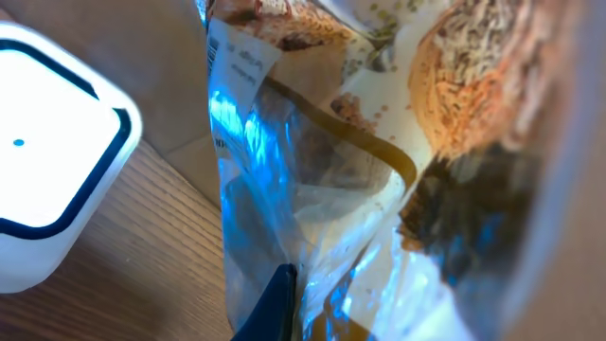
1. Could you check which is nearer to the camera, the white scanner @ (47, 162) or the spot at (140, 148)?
the white scanner @ (47, 162)
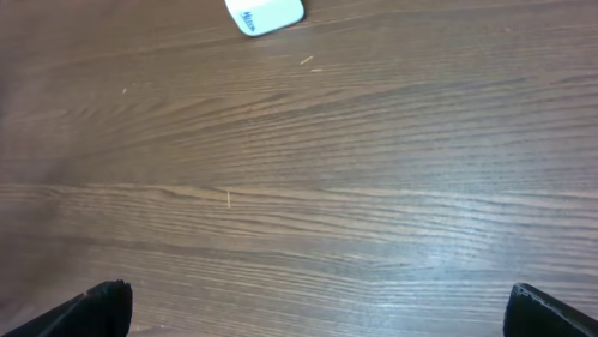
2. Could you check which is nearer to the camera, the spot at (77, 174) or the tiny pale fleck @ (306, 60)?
the tiny pale fleck @ (306, 60)
